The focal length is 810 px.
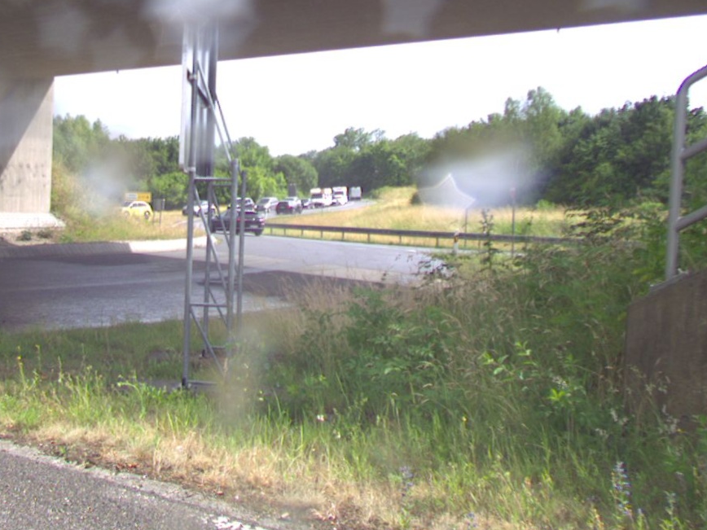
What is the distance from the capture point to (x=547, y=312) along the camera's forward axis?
754cm

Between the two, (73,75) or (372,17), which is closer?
(372,17)

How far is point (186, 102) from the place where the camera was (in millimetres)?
6040

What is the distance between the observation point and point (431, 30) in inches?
744

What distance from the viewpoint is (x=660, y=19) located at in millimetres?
18379

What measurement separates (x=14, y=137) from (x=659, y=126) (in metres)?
53.7

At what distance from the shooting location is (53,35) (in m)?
17.7

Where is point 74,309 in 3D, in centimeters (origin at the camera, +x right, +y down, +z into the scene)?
(-406, 67, 1148)

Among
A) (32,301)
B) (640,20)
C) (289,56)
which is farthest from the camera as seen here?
(289,56)

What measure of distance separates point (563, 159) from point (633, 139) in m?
9.02

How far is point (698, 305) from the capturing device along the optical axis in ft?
17.2

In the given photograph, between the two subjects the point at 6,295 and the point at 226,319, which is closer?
the point at 226,319

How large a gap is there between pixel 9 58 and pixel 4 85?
5114mm

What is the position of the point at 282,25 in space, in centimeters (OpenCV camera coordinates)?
(-154, -510, 1756)

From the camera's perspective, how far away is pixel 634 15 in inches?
710

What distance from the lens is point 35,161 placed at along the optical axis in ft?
88.4

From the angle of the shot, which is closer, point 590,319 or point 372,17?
point 590,319

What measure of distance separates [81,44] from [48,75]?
610 centimetres

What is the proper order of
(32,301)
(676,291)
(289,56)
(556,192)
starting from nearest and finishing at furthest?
(676,291) → (32,301) → (289,56) → (556,192)

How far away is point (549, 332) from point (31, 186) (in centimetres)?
2401

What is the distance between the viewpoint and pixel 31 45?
749 inches

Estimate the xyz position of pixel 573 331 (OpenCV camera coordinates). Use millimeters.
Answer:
(1572, 463, 6583)

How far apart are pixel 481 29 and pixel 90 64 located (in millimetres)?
10895
